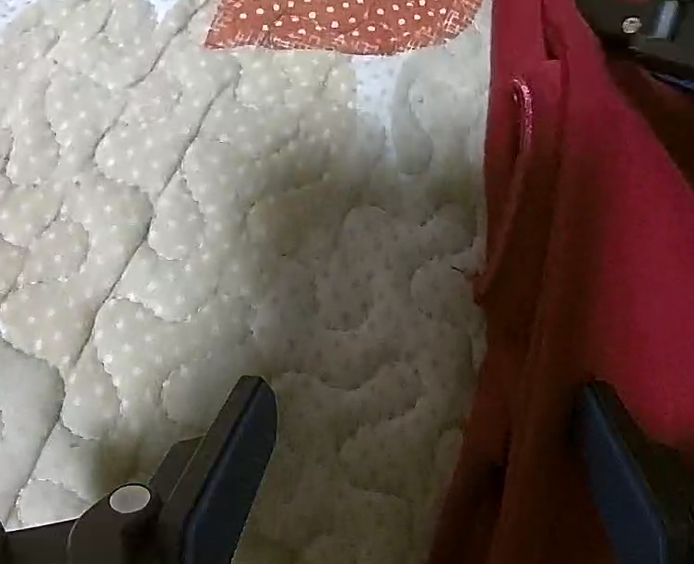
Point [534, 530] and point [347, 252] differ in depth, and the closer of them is point [534, 530].
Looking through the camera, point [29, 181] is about 5 in away.
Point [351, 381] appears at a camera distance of 6 in.
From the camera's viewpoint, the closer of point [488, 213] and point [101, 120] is point [101, 120].
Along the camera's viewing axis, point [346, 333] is 6 in out.
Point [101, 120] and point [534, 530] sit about 6 in from each other.
